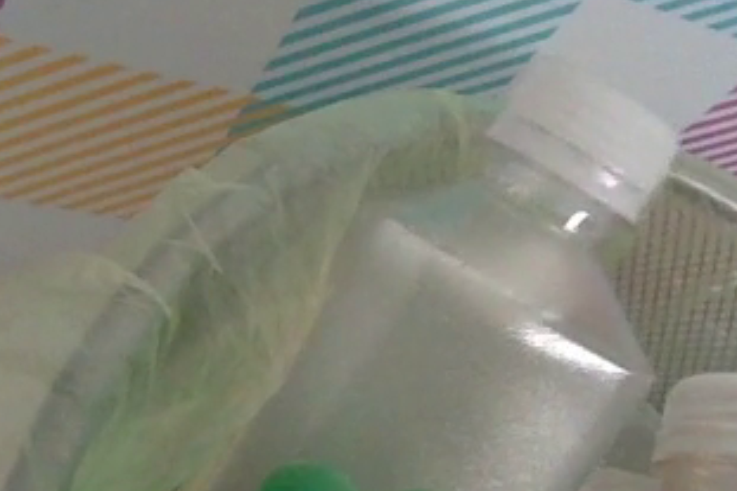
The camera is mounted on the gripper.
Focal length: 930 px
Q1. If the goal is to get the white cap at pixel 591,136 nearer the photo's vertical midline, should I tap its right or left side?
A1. Right.

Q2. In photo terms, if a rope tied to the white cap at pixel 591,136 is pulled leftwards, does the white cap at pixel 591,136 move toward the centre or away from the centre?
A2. Toward the centre.

